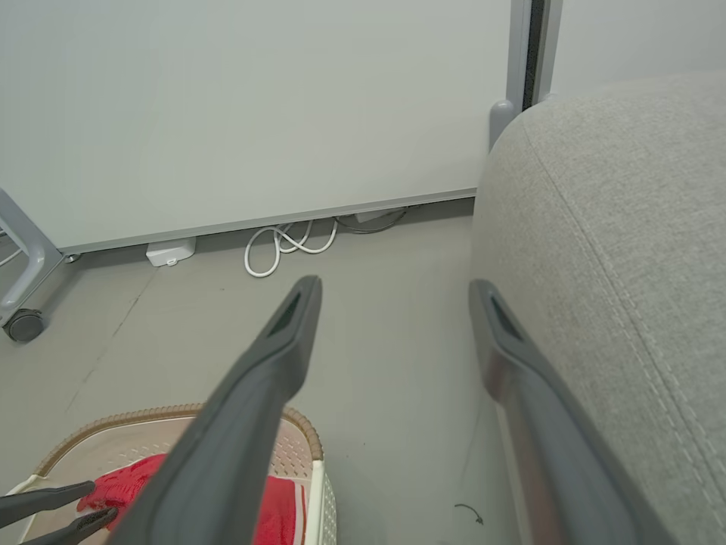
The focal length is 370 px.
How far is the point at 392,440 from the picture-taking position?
47.7 centimetres

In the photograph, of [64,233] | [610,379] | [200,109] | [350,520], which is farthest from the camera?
[64,233]

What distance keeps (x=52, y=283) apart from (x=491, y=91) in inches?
39.89

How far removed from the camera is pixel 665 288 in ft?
0.517

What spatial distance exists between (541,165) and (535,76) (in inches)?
15.77

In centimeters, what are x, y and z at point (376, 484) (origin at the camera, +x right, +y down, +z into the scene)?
(1.7, 25.4, 44.4)

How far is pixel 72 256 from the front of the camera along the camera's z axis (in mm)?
909

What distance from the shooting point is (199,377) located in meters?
0.615

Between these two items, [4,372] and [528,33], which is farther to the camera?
[4,372]

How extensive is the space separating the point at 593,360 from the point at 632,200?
0.099 metres

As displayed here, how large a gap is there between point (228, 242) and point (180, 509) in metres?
0.864

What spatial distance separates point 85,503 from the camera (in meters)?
0.326

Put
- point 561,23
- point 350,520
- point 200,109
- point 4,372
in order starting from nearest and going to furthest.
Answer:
point 350,520
point 561,23
point 200,109
point 4,372

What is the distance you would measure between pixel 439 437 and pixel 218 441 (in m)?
0.458

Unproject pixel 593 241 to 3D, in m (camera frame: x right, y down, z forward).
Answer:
(0.131, -0.018, 0.199)

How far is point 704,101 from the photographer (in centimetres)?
24.2

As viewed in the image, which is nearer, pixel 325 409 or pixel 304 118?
pixel 325 409

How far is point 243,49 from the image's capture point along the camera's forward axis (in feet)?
1.821

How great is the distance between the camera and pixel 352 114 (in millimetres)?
618

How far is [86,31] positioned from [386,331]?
62.6 cm

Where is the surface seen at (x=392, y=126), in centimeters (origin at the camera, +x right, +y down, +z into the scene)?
(5.1, -25.0, 62.8)

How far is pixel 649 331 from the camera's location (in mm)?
152

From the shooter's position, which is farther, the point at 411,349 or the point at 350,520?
the point at 411,349
